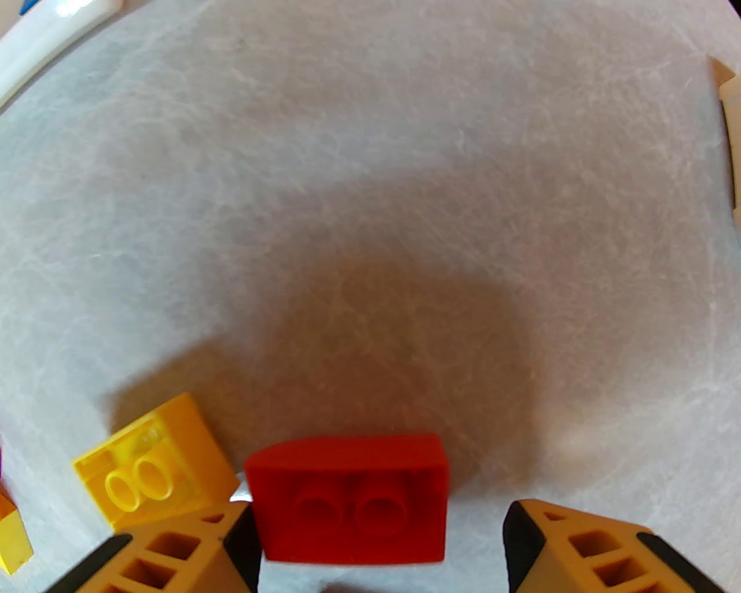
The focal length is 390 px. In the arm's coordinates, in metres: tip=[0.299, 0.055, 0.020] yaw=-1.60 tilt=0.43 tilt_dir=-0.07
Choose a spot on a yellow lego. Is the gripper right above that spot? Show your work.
Yellow lego: at (163, 466)
Spot straight below the gripper: (382, 511)
Offset right in the image: about -0.057 m
Offset up in the image: about 0.010 m
Image right, in the arm's axes = (cos(yaw), sin(yaw)) = (cos(-1.60), sin(-1.60)) = (-0.029, -1.000)
Image up, in the arm's axes = (-sin(yaw), cos(yaw)) = (1.000, -0.029)
Move = offset right * image right + offset up * image up = -0.057 * (-0.029, -1.000) + 0.010 * (1.000, -0.029) = (0.012, 0.057) m
Target = tip + move = (0.299, 0.055) + (0.012, 0.057) = (0.311, 0.112) m
Distance to move = sqrt(0.012^2 + 0.057^2) = 0.058 m
Lined up (within 0.02 m)? 0.058 >= 0.02, so no
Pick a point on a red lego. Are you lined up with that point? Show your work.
Red lego: at (333, 499)
Spot straight below the gripper: (382, 511)
Offset right in the image: about -0.012 m
Offset up in the image: about 0.008 m
Image right, in the arm's axes = (cos(yaw), sin(yaw)) = (cos(-1.60), sin(-1.60)) = (-0.029, -1.000)
Image up, in the arm's axes = (-sin(yaw), cos(yaw)) = (1.000, -0.029)
Move = offset right * image right + offset up * image up = -0.012 * (-0.029, -1.000) + 0.008 * (1.000, -0.029) = (0.008, 0.012) m
Target = tip + move = (0.299, 0.055) + (0.008, 0.012) = (0.307, 0.067) m
Distance to move = sqrt(0.008^2 + 0.012^2) = 0.014 m
Lined up (within 0.02 m)? 0.014 < 0.02, so yes
